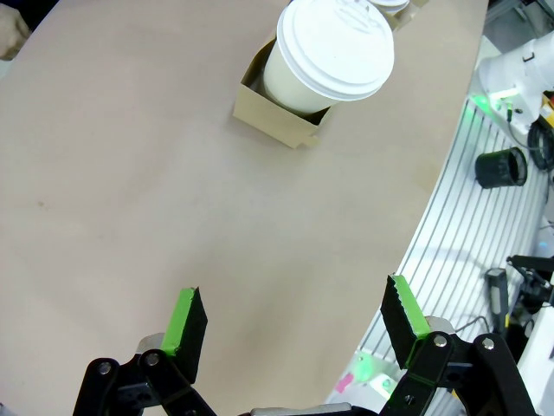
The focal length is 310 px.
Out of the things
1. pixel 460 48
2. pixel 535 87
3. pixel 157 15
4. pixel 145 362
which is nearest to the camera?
pixel 145 362

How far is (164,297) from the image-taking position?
335 mm

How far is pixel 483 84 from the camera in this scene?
0.608 metres

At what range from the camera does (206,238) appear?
0.346 m

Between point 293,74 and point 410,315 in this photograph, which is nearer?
point 410,315

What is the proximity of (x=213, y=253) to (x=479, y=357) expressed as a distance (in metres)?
0.301

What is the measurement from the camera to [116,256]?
12.79 inches

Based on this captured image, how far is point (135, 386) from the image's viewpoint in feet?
0.277

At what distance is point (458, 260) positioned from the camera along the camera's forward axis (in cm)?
58.4

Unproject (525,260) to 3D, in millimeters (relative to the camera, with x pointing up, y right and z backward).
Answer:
(-92, 477, -462)

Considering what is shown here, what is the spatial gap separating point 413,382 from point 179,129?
0.339m

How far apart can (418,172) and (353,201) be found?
11.2 centimetres

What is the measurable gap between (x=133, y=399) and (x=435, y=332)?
4.21 inches

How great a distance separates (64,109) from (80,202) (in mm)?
121

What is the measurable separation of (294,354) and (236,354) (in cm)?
7.2

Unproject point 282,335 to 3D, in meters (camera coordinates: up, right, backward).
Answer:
(-0.149, 0.007, -0.361)

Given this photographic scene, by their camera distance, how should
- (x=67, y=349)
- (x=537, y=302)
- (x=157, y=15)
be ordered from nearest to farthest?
(x=67, y=349)
(x=157, y=15)
(x=537, y=302)

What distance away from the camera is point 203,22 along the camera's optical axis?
348mm

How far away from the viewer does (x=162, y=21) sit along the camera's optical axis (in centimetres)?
33.7

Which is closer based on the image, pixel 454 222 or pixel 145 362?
pixel 145 362

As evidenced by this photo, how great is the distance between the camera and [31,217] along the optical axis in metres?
0.302

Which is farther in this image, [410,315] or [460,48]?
[460,48]

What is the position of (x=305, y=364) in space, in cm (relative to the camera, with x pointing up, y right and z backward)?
(-19.3, 3.6, -36.7)
